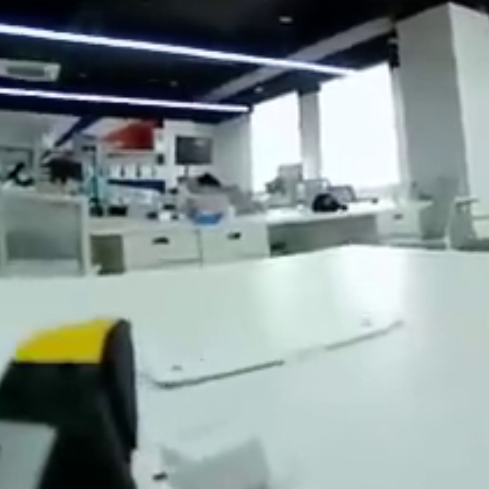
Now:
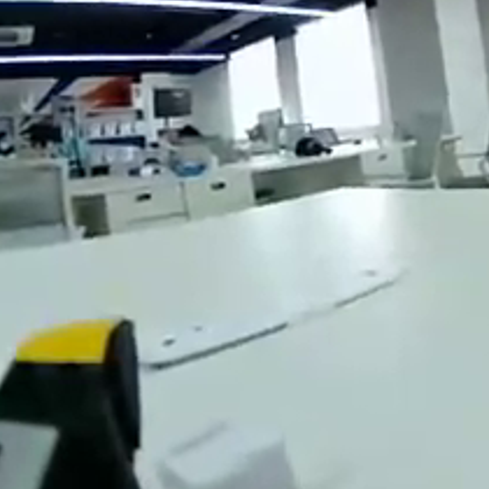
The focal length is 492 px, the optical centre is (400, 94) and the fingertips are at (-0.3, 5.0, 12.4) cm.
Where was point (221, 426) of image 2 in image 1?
[217, 423]
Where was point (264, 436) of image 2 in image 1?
[253, 432]
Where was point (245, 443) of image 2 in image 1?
[237, 435]
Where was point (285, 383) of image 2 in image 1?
[277, 403]
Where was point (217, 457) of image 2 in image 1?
[211, 442]
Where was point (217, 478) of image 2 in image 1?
[209, 456]
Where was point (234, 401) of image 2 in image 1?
[231, 413]
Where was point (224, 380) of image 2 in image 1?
[224, 400]
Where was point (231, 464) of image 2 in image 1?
[222, 447]
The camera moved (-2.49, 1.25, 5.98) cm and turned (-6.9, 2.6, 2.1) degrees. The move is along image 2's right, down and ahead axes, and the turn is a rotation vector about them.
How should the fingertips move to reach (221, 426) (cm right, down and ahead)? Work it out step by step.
Match in image 1: (217, 423)
Lens distortion: too large to triangulate
Estimated depth ~ 16.7 cm
Right of the camera ~ -7.7 cm
Down from the camera ~ 14.4 cm
From the fingertips = (right, down, depth) - fingertips = (-7.7, 14.4, 16.7) - (-0.3, 5.0, 12.4) = (-7.4, 9.4, 4.3) cm
Would the fingertips close on that exact spot? no
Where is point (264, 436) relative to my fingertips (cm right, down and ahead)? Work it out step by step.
Match in image 1: (253, 432)
Lens distortion: too large to triangulate
Estimated depth ~ 16.1 cm
Right of the camera ~ -5.6 cm
Down from the camera ~ 14.1 cm
From the fingertips = (right, down, depth) - fingertips = (-5.6, 14.1, 16.1) - (-0.3, 5.0, 12.4) = (-5.3, 9.1, 3.7) cm
Would the fingertips close on that exact spot? no
